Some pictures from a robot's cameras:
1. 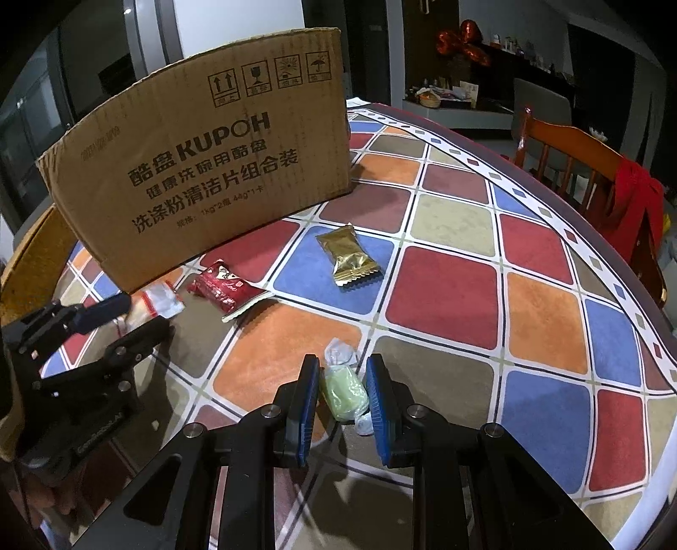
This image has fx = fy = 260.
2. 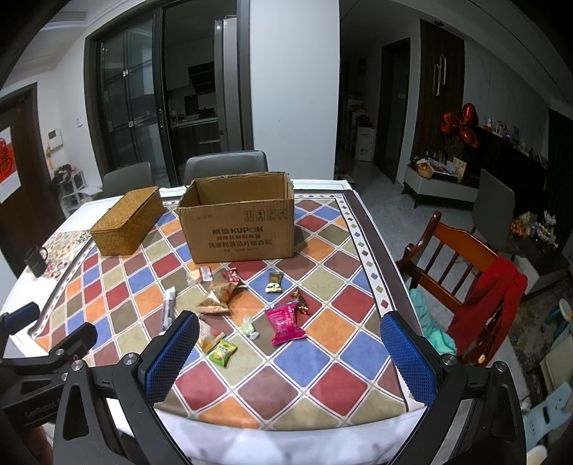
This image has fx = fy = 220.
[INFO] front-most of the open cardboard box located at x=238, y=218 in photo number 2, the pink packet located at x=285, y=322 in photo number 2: the pink packet
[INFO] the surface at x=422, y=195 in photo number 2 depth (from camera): 83.6 inches
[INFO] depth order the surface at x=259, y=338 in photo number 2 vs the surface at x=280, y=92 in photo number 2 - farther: the surface at x=280, y=92 in photo number 2
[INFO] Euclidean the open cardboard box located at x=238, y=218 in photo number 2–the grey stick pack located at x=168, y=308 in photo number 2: 8.7 inches
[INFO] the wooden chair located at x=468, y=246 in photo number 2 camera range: 17.8 inches
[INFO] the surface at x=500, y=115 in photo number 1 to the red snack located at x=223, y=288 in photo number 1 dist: 117.0 inches
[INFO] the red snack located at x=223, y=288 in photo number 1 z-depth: 5.8 inches
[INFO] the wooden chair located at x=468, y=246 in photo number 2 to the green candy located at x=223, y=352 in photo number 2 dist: 24.7 inches
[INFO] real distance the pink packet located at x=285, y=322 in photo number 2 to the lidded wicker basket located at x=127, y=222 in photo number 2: 19.2 inches
